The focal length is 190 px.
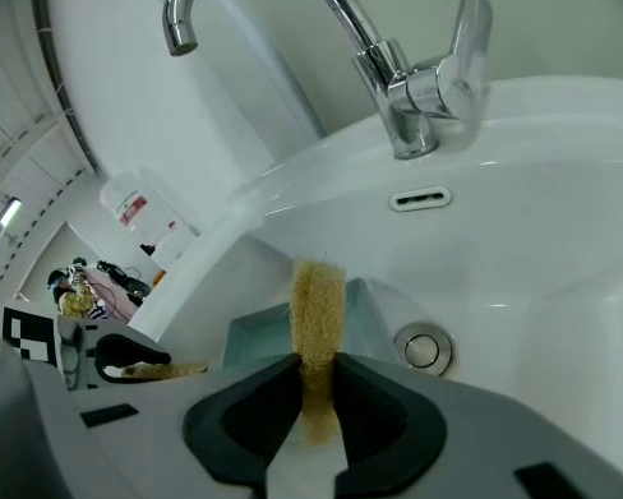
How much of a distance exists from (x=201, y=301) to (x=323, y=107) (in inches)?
17.42

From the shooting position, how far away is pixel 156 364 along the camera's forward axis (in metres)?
0.187

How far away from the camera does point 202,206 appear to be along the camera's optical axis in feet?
2.356

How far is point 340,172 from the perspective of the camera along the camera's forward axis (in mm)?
230

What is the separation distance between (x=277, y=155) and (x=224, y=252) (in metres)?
0.207

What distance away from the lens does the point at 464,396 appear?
0.148 ft

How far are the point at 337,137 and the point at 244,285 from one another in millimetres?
277

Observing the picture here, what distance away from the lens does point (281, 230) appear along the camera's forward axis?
29.0cm

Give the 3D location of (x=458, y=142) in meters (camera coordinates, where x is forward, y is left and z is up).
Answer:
(0.137, -0.132, 0.100)

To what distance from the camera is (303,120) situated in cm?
38.5

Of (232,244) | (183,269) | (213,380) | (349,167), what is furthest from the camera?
(183,269)

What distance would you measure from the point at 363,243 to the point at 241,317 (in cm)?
19.0

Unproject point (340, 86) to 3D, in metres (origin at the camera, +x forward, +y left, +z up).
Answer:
(0.315, -0.053, 0.321)

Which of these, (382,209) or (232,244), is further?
(232,244)

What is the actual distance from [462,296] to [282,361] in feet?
0.624

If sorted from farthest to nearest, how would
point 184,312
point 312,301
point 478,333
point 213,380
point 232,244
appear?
point 232,244, point 184,312, point 478,333, point 312,301, point 213,380

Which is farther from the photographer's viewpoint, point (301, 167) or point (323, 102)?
point (323, 102)

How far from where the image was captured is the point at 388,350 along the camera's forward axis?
0.162 meters

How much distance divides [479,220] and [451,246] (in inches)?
1.41

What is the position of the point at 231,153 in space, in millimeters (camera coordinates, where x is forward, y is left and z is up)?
(393, 177, 214)

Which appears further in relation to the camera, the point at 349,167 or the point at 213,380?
the point at 349,167

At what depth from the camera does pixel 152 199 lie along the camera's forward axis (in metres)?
0.946

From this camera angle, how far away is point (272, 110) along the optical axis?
0.336 meters
